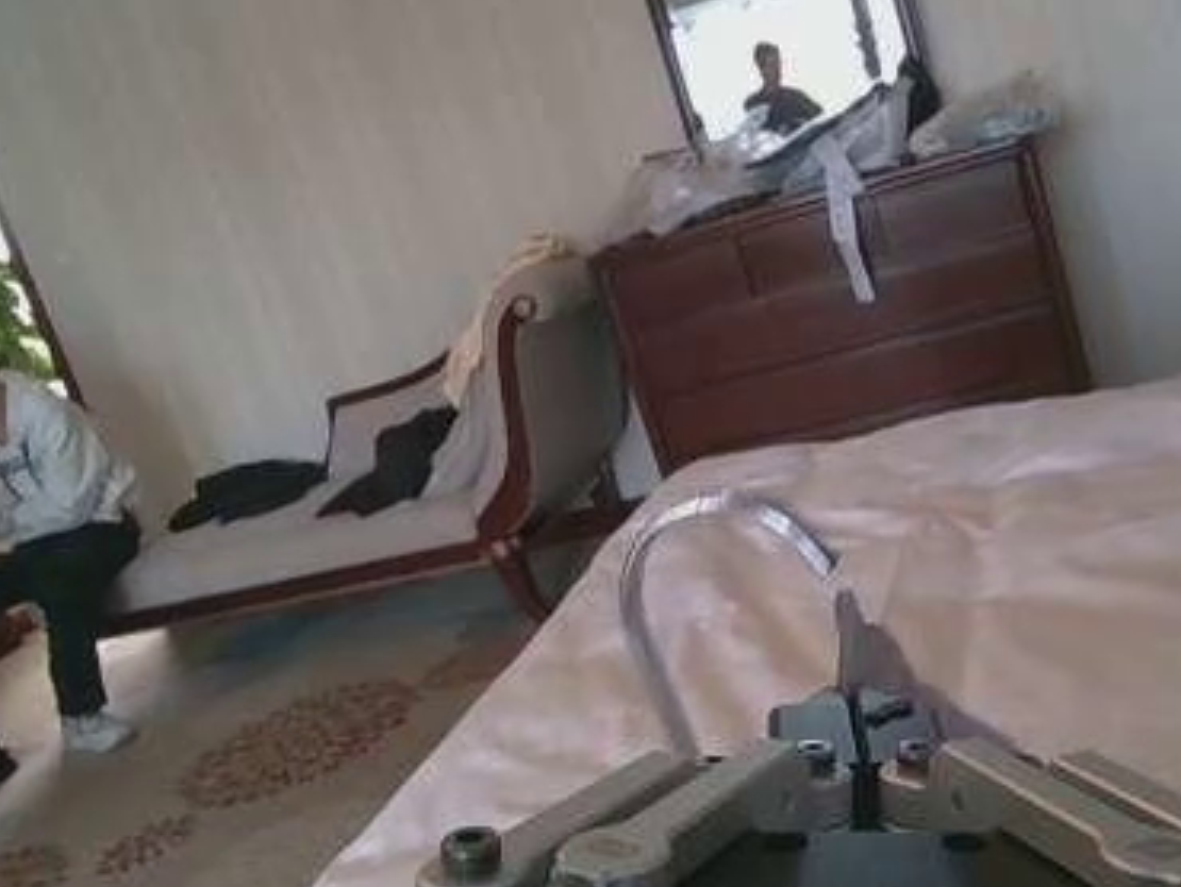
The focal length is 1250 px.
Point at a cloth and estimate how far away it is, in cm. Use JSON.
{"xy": [49, 477], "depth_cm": 359.6}
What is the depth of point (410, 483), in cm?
343.7
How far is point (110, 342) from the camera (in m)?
4.261
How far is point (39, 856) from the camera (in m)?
2.778
